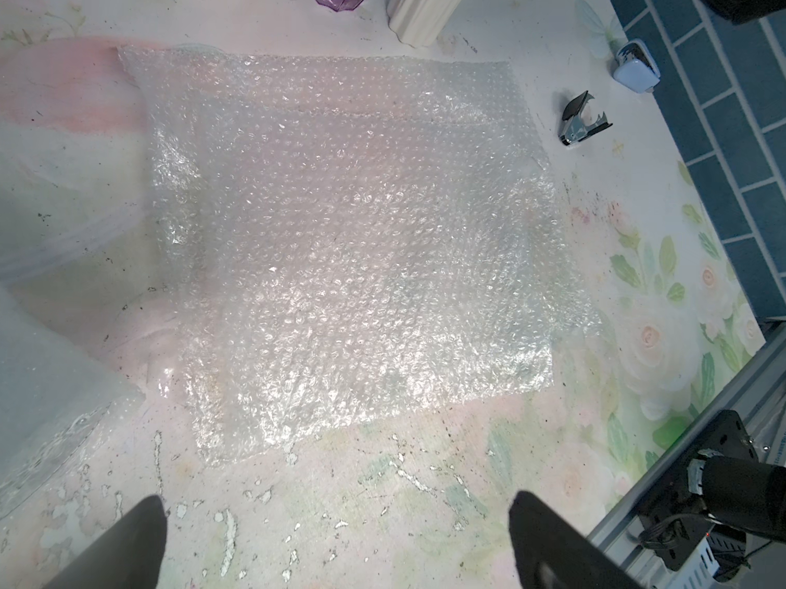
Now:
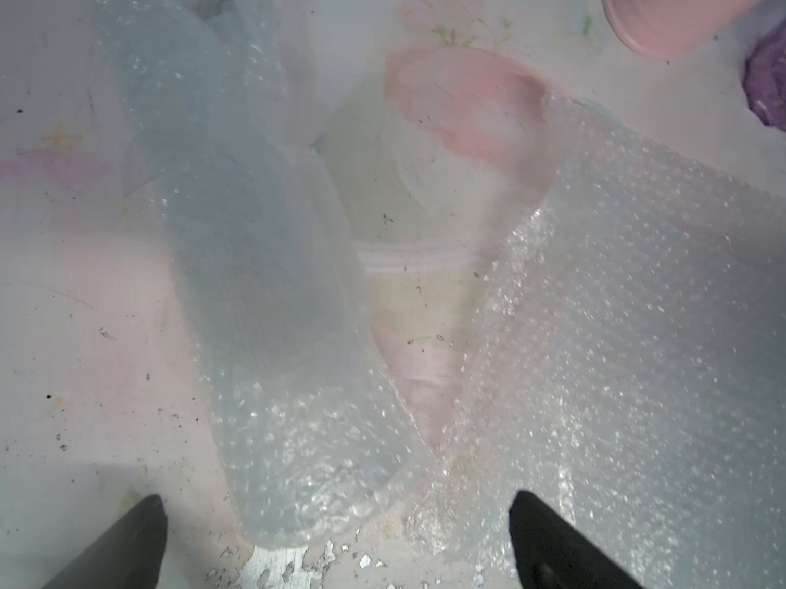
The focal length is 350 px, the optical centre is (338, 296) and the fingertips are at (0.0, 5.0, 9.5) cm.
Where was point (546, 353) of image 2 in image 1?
[245, 252]
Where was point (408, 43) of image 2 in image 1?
out of view
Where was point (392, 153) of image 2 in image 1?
[18, 158]
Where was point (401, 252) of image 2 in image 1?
[74, 237]
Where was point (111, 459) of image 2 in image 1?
out of view
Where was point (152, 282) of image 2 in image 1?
out of view
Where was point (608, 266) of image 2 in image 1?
[253, 163]
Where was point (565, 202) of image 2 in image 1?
[188, 129]
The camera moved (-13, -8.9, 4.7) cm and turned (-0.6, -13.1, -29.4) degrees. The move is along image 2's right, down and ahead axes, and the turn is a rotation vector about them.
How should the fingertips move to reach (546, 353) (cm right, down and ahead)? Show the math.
Match in image 1: (245, 252)
Lens distortion: small
Without the rotation = (245, 252) rotated by (0.6, 13.1, 29.4) degrees = (357, 230)
Parallax in x = 357 - 546 = -189 px
Pixels from centre = 357 - 338 = 19 px
Depth = (focal length * move right - pixels from centre * move ahead) / parallax = (350 * (-13) - 19 * 4.7) / (-189) = (-4550 - 89.3) / (-189) = -4639.3 / (-189) = 24.5 cm
Right of the camera ~ 14.6 cm
Down from the camera ~ 3.7 cm
From the fingertips = (right, down, depth) - fingertips = (14.6, 3.7, 24.5) - (0.0, 5.0, 9.5) = (14.6, -1.3, 15.0) cm
Between the fingers? no
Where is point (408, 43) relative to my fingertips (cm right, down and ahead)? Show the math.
Match in image 1: out of view, so can't triangulate
Depth by eye ~ 24.1 cm
Right of the camera ~ 4.8 cm
Down from the camera ~ -16.4 cm
From the fingertips = (right, down, depth) - fingertips = (4.8, -16.4, 24.1) - (0.0, 5.0, 9.5) = (4.8, -21.4, 14.6) cm
Between the fingers? no
